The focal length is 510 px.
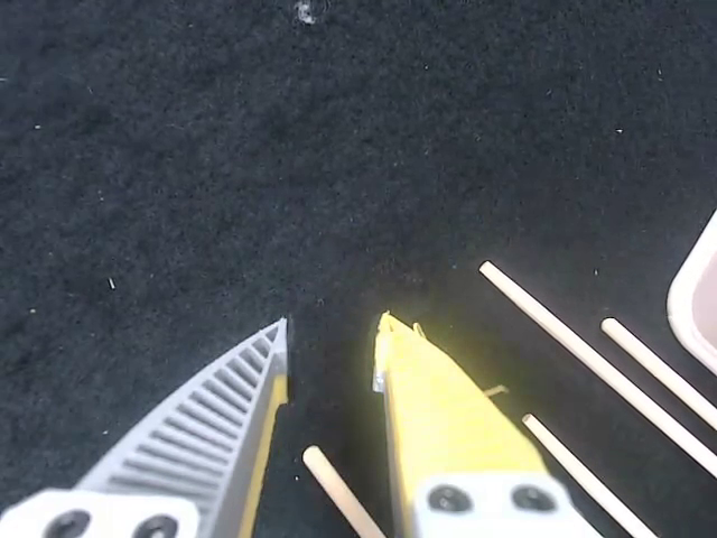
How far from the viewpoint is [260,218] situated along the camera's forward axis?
170mm

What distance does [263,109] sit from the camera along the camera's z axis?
0.587ft

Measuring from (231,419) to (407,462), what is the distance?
35mm

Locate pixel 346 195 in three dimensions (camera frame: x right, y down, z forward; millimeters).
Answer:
(0, -23, 176)

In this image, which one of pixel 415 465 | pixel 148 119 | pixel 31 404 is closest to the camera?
pixel 415 465

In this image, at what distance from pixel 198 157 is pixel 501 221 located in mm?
108

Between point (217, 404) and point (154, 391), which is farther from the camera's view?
point (154, 391)

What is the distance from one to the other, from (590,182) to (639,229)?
0.03m

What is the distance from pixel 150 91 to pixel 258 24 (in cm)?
4.6

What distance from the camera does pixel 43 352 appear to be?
0.494ft

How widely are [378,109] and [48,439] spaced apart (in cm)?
14.9

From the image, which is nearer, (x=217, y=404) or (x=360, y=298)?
(x=217, y=404)

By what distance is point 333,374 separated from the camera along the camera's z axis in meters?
0.16

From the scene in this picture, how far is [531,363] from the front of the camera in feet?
0.57

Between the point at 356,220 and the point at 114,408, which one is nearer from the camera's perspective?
the point at 114,408

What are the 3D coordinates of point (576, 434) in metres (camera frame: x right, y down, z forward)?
(0.076, 0.057, 0.169)

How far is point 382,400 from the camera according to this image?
0.16 metres

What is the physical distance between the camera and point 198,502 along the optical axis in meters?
0.08

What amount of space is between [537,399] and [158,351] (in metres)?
0.12

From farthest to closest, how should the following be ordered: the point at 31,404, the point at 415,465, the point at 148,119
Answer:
1. the point at 148,119
2. the point at 31,404
3. the point at 415,465

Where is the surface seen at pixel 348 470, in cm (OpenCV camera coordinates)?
(0.1, 6.3, 15.6)

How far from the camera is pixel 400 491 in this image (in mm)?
84

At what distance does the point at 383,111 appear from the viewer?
0.19 m
